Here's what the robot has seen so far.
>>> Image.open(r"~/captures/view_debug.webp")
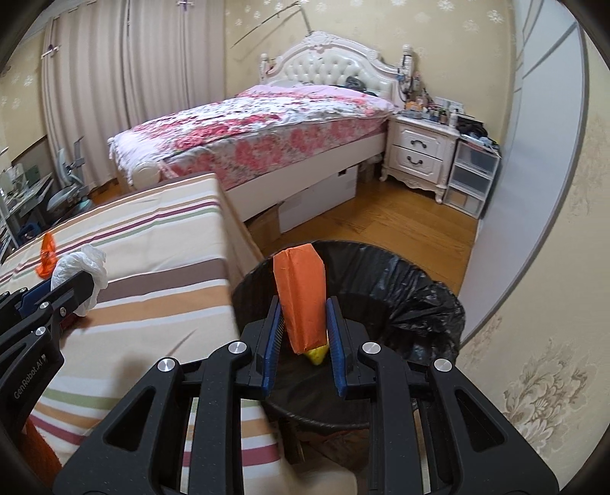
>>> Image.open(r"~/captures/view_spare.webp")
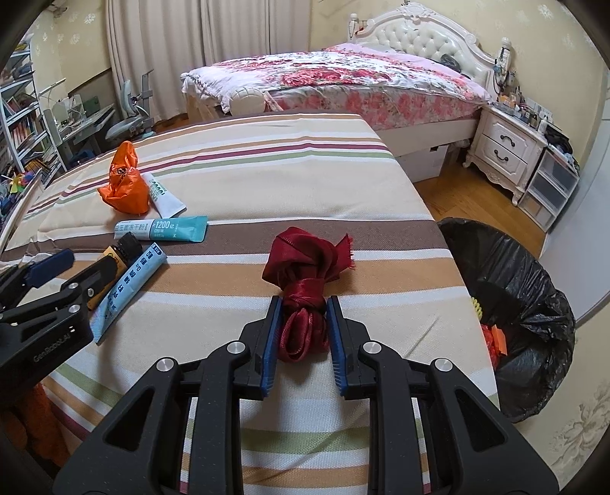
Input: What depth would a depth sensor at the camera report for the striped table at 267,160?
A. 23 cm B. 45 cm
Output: A
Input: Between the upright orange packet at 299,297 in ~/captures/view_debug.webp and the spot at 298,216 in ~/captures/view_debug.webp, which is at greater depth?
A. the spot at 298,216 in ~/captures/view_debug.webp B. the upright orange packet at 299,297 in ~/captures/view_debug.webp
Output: A
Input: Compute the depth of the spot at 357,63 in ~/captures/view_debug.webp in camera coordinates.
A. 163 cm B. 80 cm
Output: A
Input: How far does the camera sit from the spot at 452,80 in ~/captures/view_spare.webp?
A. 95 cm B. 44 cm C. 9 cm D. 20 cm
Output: A
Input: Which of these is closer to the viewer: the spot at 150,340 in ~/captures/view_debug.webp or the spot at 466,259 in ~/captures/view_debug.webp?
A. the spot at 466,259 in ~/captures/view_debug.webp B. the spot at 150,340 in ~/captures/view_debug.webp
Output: B
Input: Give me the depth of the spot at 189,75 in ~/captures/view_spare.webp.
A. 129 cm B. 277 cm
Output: A
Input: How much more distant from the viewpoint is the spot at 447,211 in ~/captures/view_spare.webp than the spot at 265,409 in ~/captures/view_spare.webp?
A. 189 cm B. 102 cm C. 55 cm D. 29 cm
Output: B
